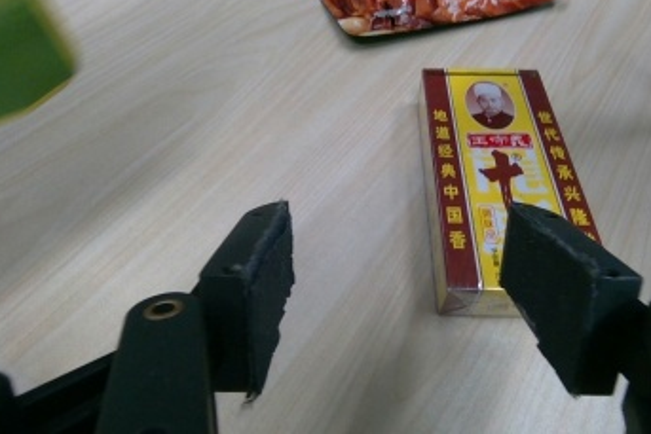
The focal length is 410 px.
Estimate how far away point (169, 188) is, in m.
0.190
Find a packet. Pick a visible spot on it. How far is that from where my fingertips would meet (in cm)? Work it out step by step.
Where the fingertips would meet: pixel (400, 230), depth ≈ 11.2 cm
Packet: pixel (378, 6), depth ≈ 26.0 cm
Forward = object depth - fingertip depth = 26.0 - 11.2 = 14.8 cm
Right of the fingertips ≈ 0.1 cm
Down from the fingertips ≈ -13.3 cm
Straight-line distance = sqrt(forward^2 + right^2 + down^2) = sqrt(14.8^2 + 0.1^2 + (-13.3)^2) = 19.9 cm
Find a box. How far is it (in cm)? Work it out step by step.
Position in the image: (494, 154)
Opposite edges: (428, 196), (577, 182)
Span in the image = sqrt((577 - 428)^2 + (196 - 182)^2) = 150 px
Real span ≈ 6.0 cm
Distance from the camera = focal length * real span / span in the image = 410 * 6.0 / 150 = 16.4 cm
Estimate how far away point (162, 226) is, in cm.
17.8
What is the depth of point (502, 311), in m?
0.152
